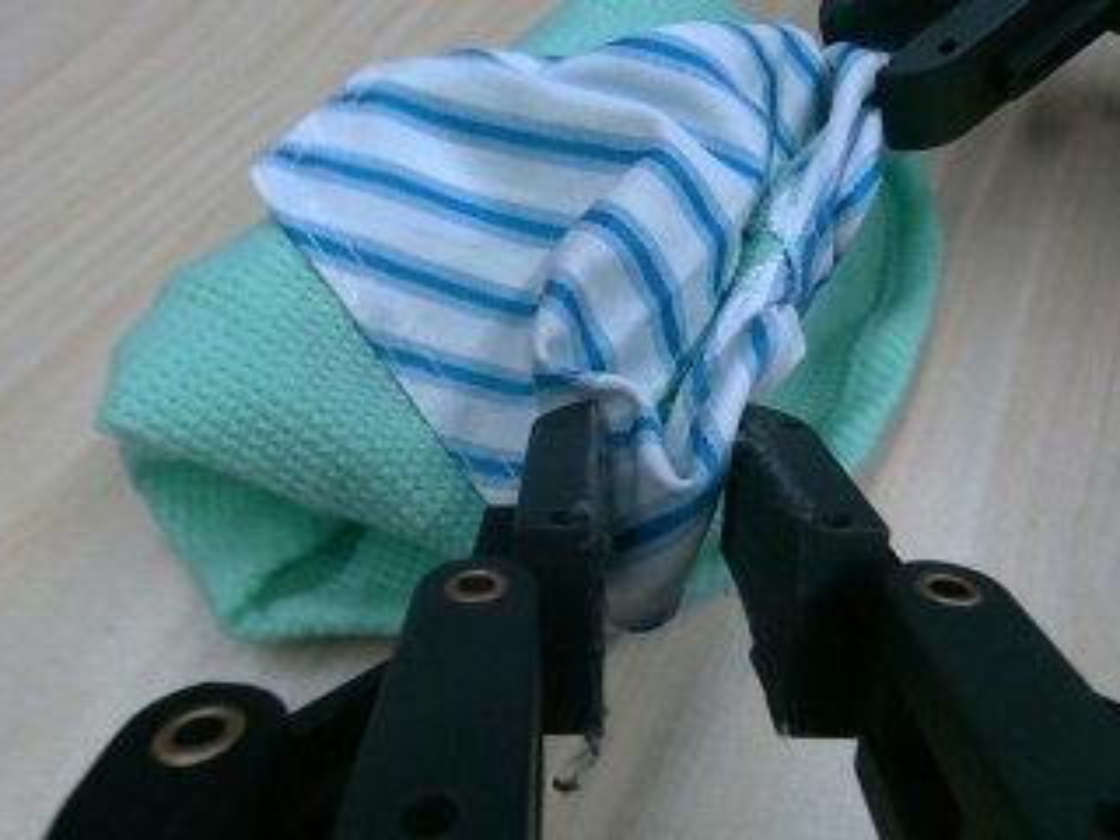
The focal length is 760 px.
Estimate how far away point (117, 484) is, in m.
0.139
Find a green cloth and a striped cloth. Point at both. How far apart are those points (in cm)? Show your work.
Green cloth: pixel (313, 498), depth ~ 11.4 cm
Striped cloth: pixel (523, 201), depth ~ 10.2 cm
Gap in the image plane ~ 5.3 cm
Depth gap = 11.4 - 10.2 = 1.2 cm
Distance = sqrt(gap in the image plane**2 + depth gap**2) = sqrt(5.3**2 + 1.2**2) = 5.4 cm
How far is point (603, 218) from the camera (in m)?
0.093
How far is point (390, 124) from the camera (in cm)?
10.4
